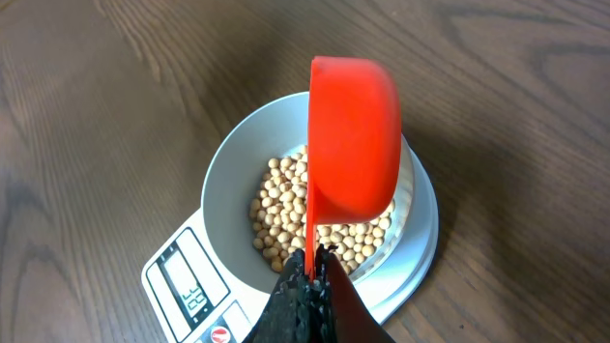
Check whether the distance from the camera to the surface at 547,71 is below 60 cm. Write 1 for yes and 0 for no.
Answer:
1
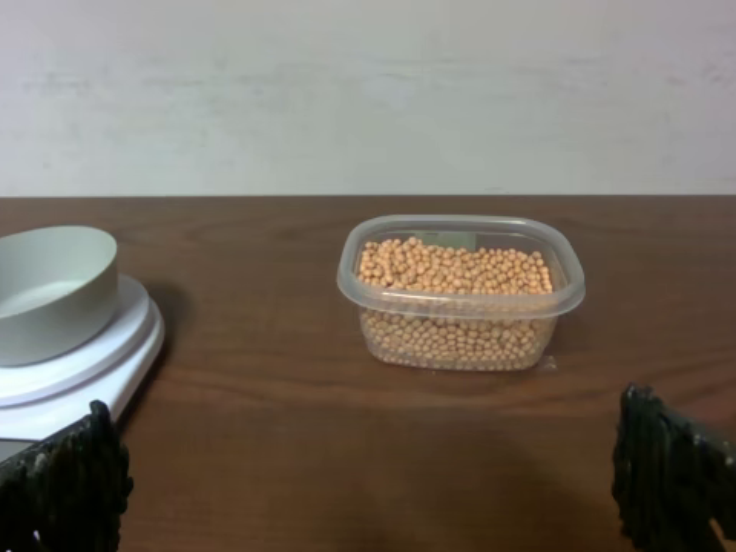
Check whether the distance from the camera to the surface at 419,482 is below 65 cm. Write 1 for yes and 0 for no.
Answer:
1
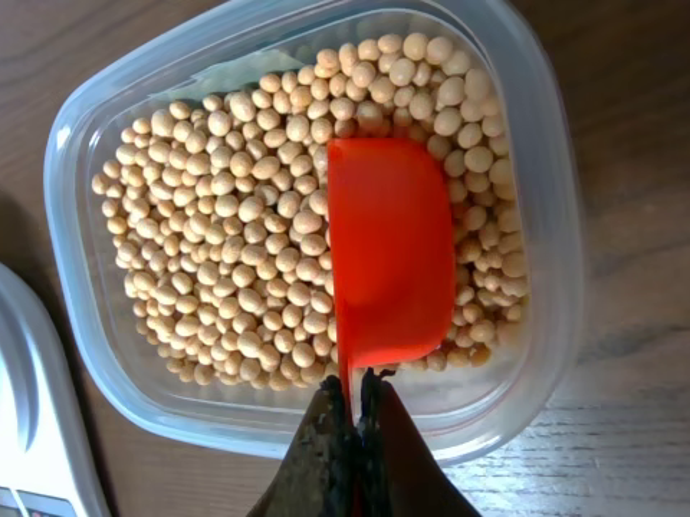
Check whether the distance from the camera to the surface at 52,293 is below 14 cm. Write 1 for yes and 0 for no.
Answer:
0
